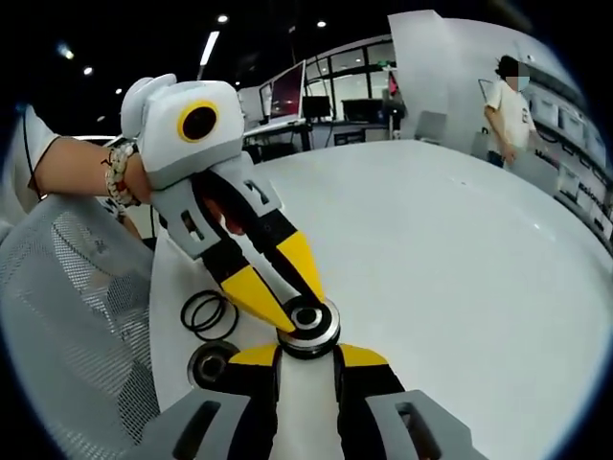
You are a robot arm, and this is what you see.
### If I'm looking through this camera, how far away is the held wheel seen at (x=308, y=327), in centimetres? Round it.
12 centimetres

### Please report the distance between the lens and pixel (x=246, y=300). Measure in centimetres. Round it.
11 centimetres

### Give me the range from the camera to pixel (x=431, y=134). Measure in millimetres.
1671 millimetres

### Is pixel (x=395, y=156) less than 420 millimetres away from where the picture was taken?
No

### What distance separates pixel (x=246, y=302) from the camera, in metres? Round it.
0.11 metres

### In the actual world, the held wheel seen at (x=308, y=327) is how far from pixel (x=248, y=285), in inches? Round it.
2 inches

